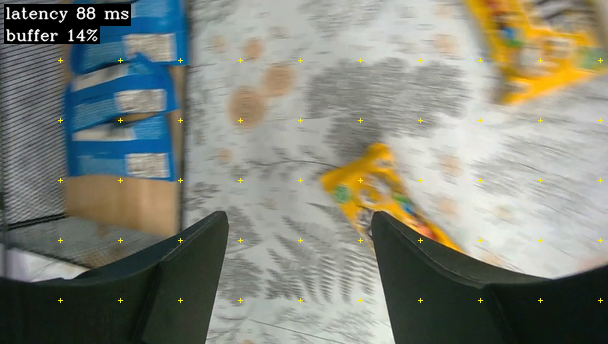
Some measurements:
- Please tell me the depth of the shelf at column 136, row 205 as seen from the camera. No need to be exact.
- approx. 325 mm
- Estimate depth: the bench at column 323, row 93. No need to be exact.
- approx. 273 mm
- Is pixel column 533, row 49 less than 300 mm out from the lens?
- yes
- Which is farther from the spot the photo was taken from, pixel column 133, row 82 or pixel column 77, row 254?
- pixel column 77, row 254
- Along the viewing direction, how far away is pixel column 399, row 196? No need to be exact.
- approx. 239 mm
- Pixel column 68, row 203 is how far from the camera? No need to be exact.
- approx. 351 mm
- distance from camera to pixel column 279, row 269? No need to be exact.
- approx. 303 mm
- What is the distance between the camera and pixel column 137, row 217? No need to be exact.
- approx. 327 mm
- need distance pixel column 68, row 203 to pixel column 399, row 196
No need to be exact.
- approx. 364 mm
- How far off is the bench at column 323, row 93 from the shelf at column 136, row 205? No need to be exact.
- approx. 227 mm
